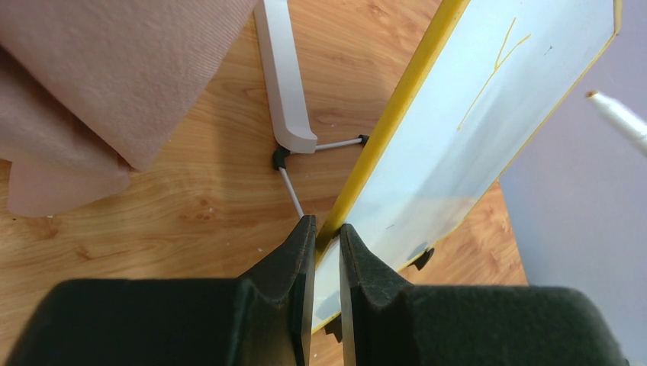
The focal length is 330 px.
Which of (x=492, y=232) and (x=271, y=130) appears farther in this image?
(x=492, y=232)

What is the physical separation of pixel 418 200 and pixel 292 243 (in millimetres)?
111

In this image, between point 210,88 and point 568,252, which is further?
point 568,252

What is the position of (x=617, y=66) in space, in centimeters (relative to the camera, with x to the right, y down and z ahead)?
(56.7, -23.6, 64.0)

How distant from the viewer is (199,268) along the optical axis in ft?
0.74

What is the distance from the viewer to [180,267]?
0.22 metres

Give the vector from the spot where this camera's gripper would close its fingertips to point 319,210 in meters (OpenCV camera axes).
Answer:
(-0.009, 0.004, 0.171)

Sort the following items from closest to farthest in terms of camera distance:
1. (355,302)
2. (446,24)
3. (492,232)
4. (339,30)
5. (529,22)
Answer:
(355,302) < (446,24) < (529,22) < (339,30) < (492,232)

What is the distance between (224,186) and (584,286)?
79.3 cm

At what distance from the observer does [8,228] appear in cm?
16.3

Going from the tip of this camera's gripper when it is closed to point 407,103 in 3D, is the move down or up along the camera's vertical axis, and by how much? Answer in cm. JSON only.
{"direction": "up", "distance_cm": 4.6}

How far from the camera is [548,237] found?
2.398 ft

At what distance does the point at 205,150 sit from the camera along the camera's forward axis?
9.83 inches

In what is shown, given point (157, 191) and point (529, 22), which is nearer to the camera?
point (529, 22)

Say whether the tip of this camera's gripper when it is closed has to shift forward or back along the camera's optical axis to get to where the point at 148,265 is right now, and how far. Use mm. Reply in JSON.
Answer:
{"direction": "forward", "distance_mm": 55}

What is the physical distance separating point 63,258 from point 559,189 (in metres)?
0.84

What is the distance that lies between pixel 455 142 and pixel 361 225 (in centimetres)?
7.1

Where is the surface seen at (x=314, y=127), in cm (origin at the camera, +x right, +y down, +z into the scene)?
(-1.5, -6.1, 34.3)

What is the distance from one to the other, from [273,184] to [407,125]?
185 millimetres

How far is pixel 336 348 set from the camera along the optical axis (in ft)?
0.96

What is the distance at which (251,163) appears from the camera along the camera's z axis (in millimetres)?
277

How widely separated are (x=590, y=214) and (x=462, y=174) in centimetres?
63.4

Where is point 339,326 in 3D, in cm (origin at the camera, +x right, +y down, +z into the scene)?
(0.8, 12.1, 28.2)

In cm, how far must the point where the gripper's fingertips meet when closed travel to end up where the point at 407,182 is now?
4.6

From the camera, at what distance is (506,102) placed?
196mm

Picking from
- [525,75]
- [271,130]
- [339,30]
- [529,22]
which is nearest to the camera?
[529,22]

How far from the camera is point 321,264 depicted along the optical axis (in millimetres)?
147
